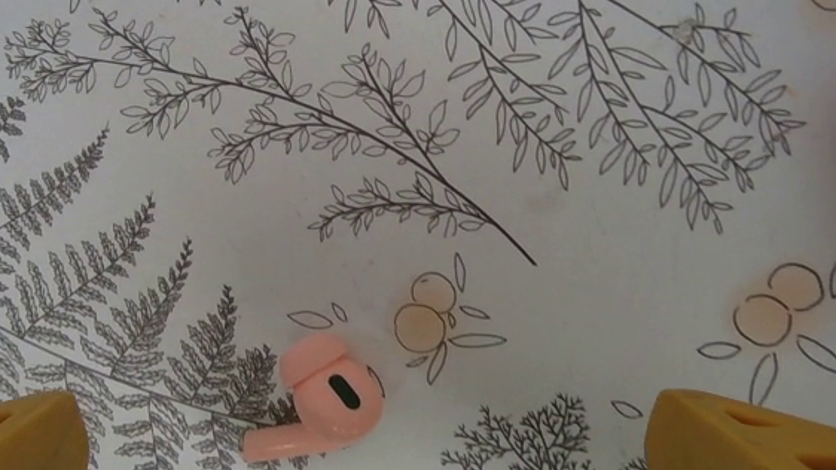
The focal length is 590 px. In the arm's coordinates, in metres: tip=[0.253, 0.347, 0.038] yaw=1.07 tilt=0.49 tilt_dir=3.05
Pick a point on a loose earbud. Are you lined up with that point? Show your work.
Loose earbud: at (325, 400)
Spot straight below the gripper: (382, 394)
Offset right in the picture ≈ -0.010 m
Offset up in the picture ≈ -0.001 m
Picture right, in the arm's axes = (cos(yaw), sin(yaw)) = (cos(1.07), sin(1.07)) = (0.480, 0.877)
Picture up, in the arm's axes = (-sin(yaw), cos(yaw)) = (-0.877, 0.480)
Move = offset right * picture right + offset up * picture up = -0.010 * (0.480, 0.877) + (-0.001) * (-0.877, 0.480) = (-0.004, -0.009) m
New position = tip + move = (0.253, 0.347) + (-0.004, -0.009) = (0.249, 0.338) m
Distance to move = sqrt((-0.004)^2 + (-0.009)^2) = 0.010 m
Lined up (within 0.02 m)? 0.010 < 0.02, so yes
